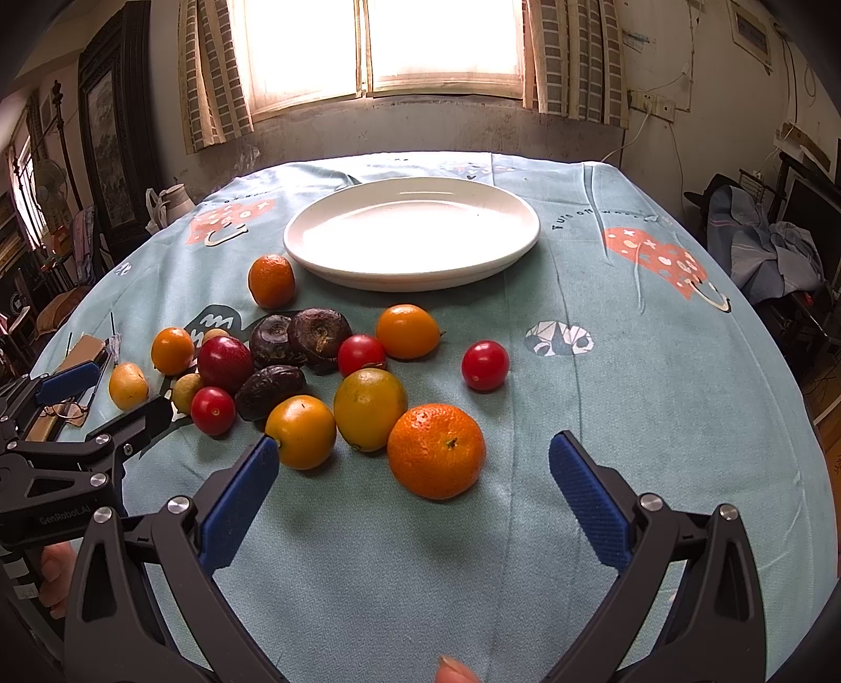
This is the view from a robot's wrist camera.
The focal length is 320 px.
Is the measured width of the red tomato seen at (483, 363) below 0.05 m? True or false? true
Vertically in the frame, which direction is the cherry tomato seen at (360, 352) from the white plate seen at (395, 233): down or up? down
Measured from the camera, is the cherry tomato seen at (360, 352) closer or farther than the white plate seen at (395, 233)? closer
